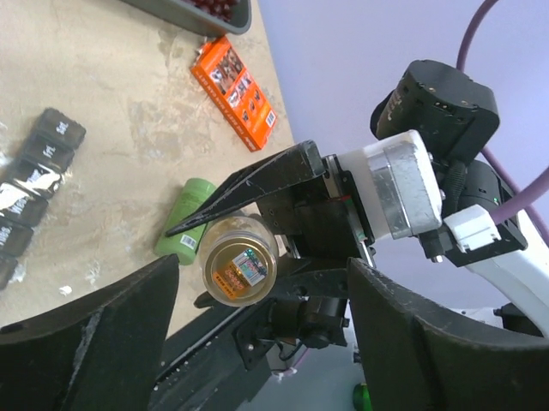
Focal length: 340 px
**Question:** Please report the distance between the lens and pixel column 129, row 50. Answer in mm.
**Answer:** 424mm.

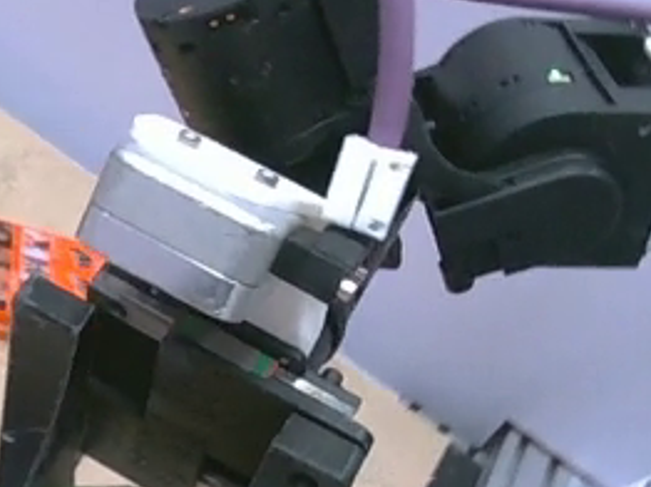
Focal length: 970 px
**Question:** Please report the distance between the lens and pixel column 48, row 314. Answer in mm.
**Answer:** 246mm.

